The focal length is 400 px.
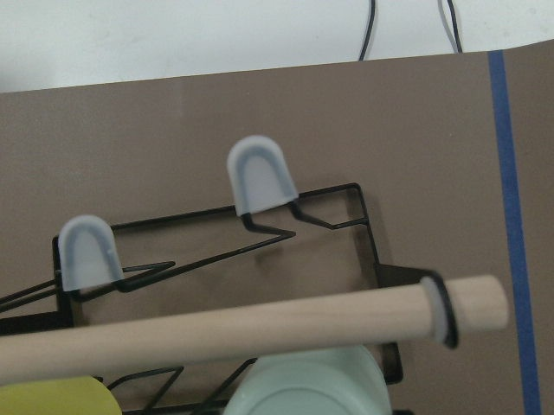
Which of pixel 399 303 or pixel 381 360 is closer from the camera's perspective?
pixel 399 303

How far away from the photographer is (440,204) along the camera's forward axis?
27.7 centimetres

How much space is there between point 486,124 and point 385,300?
23.0 centimetres

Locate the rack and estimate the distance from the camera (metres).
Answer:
(363,217), 0.283 metres

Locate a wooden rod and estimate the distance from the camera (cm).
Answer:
(217, 332), 10.6 cm

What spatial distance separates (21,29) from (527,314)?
56.4cm

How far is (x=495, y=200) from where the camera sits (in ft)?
0.895

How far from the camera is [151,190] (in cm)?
30.6

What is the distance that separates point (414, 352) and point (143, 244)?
0.206 metres

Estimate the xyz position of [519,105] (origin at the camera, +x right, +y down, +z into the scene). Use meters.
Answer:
(0.168, -0.072, 0.277)

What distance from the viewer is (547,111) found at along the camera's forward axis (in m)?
0.273

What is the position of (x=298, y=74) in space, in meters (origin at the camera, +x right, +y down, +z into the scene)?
(0.016, -0.101, 0.303)

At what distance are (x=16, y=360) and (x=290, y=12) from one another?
0.399 metres

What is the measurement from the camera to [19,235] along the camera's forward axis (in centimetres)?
31.6

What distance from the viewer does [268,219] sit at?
0.291 metres

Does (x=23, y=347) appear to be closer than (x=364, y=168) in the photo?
Yes

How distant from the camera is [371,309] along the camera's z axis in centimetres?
10.0

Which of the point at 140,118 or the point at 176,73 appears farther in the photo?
the point at 176,73

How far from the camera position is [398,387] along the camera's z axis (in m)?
0.266
